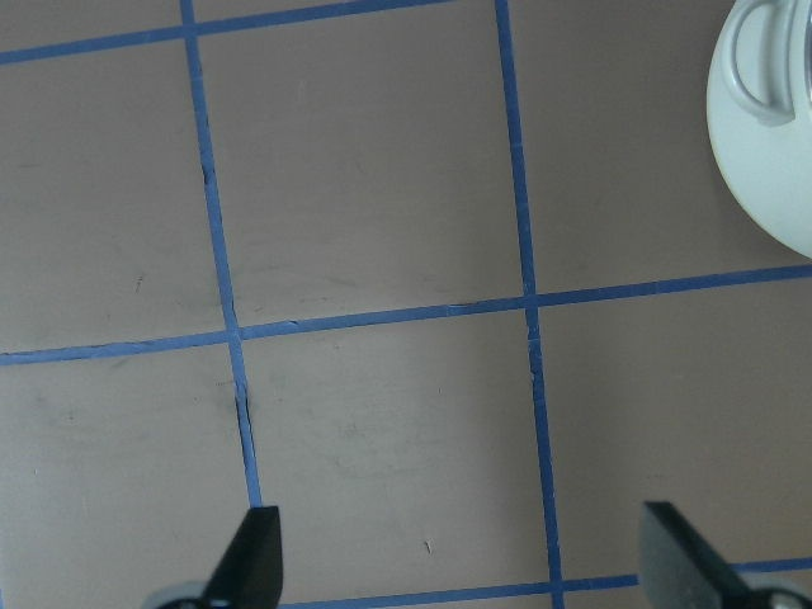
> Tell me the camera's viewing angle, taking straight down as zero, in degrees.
7 degrees.
